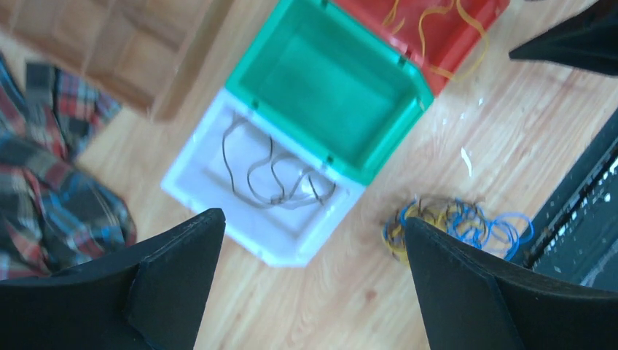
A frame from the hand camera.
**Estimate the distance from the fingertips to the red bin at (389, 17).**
About 0.296 meters

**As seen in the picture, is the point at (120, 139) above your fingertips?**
Yes

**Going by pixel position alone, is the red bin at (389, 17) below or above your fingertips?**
Above

